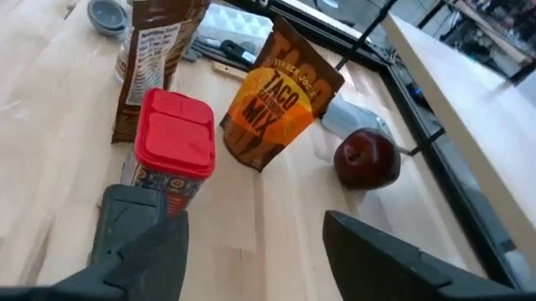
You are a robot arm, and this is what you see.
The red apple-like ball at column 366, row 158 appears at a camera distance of 0.335 metres.
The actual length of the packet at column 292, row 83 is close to 0.123 metres.
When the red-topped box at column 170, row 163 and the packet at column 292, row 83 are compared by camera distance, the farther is the packet.
